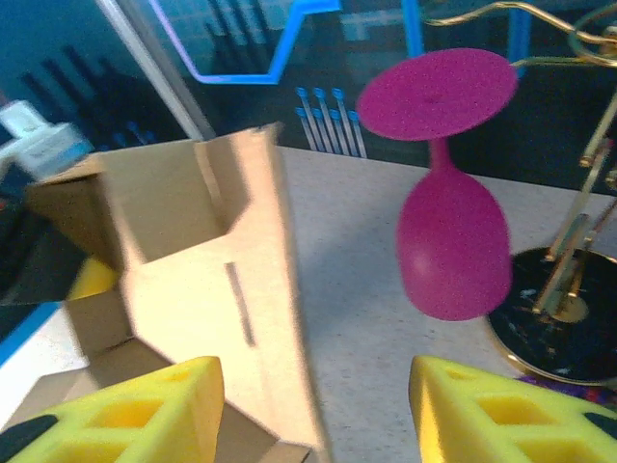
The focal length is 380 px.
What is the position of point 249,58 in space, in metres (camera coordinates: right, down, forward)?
(-0.102, -0.299, 0.633)

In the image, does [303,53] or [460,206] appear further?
[303,53]

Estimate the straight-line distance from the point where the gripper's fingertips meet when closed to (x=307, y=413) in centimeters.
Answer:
6.8

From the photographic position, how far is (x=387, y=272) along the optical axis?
0.49 meters

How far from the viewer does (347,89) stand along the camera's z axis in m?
0.57

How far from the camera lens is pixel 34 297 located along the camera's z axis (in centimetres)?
25.3

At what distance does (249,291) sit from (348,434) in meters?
0.30

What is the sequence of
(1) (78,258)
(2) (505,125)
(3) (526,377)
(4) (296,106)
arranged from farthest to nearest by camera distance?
1. (4) (296,106)
2. (2) (505,125)
3. (3) (526,377)
4. (1) (78,258)

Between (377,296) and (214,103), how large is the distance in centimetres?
55.3

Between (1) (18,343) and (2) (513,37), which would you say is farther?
(1) (18,343)

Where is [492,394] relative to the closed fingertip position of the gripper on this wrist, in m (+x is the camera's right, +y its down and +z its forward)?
(0.033, -0.005, -0.023)

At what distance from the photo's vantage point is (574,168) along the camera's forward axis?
18.13 inches

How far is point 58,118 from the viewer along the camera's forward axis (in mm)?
668

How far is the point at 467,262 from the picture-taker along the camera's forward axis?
23.8 centimetres

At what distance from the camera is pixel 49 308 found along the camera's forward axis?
722 mm

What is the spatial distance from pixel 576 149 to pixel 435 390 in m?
0.49

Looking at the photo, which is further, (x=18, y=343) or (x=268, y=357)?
(x=18, y=343)

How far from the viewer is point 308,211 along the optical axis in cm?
62.0

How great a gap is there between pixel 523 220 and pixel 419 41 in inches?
10.09

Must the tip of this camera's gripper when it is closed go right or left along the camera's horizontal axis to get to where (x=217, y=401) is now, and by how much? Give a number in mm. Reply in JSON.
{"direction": "left", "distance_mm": 23}

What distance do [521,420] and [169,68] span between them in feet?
2.83

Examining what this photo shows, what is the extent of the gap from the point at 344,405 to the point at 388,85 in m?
0.33

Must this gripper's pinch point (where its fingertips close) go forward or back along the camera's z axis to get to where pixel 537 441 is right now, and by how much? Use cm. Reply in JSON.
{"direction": "back", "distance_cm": 3.5}

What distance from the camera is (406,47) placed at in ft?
1.53

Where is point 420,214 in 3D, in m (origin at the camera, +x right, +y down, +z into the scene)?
(0.070, -0.013, 0.240)

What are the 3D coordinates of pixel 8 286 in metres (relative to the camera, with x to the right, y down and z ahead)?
(-0.199, 0.034, 0.246)

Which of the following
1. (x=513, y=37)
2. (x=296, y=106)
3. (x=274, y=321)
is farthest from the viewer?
(x=296, y=106)
